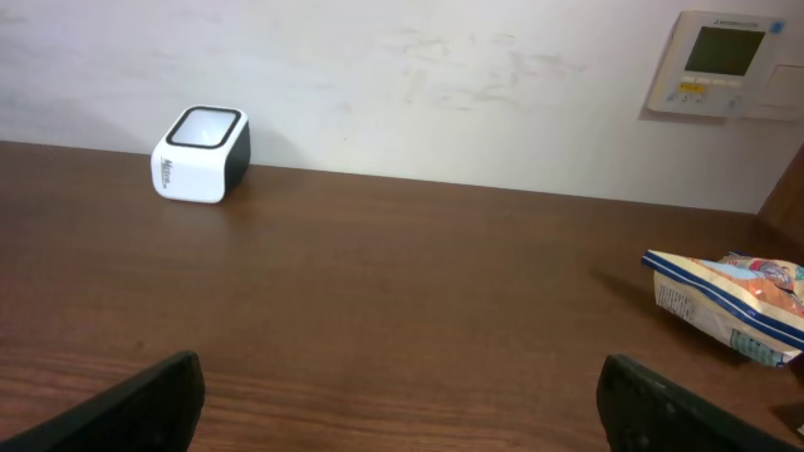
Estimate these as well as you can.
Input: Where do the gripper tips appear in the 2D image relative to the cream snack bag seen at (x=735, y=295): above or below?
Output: below
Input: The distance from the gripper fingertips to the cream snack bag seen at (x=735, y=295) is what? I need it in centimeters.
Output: 35.9 centimeters
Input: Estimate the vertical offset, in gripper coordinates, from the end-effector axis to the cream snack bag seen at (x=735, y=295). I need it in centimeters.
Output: 11.7 centimeters down
